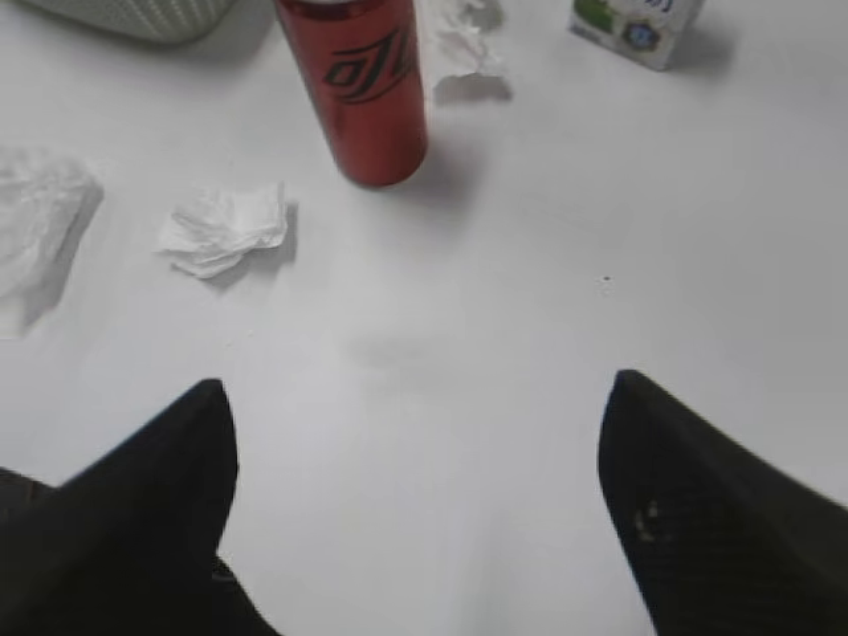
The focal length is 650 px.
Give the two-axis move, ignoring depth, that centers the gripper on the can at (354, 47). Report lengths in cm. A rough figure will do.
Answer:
2cm to the left, 6cm up
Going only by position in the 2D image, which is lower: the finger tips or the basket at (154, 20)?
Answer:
the finger tips
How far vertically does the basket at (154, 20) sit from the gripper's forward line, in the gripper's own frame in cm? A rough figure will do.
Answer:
6cm up
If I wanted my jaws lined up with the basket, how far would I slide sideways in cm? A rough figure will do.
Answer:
15cm to the left
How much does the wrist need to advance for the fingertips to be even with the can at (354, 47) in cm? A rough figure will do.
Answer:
17cm
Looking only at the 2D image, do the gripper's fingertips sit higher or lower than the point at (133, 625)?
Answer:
higher
